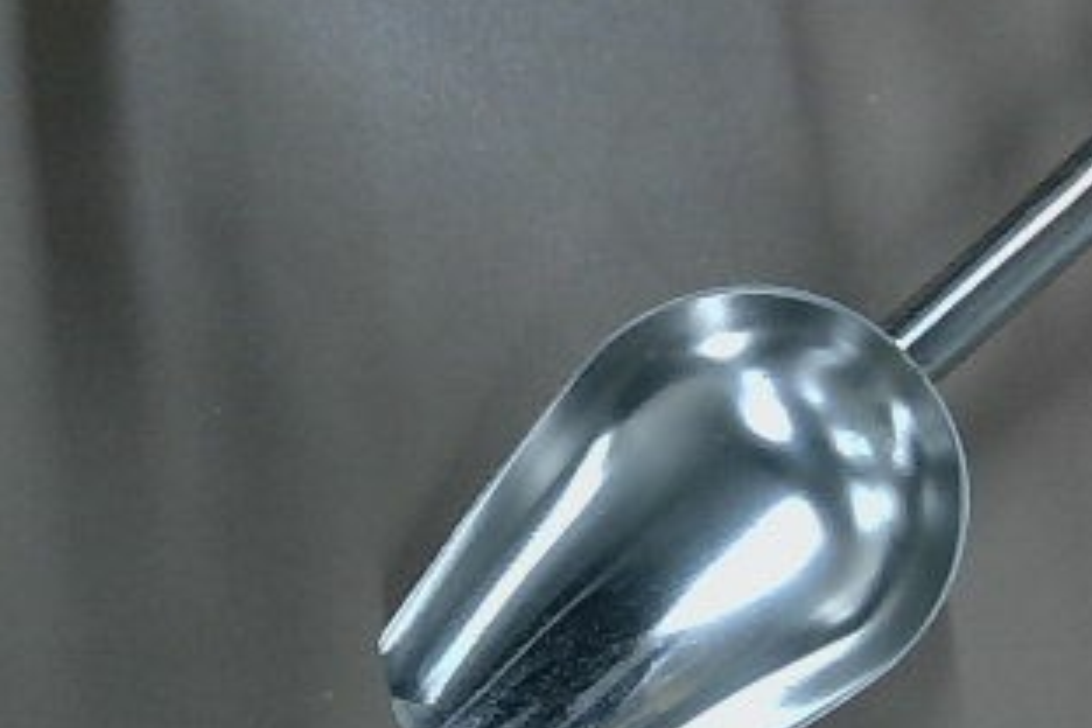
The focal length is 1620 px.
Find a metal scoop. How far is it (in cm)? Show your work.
Location: (722, 530)
Edge pixels: (708, 292), (961, 544)
Size in the image = √((961 - 708)² + (544 - 292)²) = 357 px
Real size ≈ 7.9 cm
Depth = focal length · real size / size in the image = 1620 · 7.9 / 357 = 35.8 cm
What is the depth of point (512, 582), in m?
0.38
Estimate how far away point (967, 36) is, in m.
0.41
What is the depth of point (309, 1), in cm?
41.7
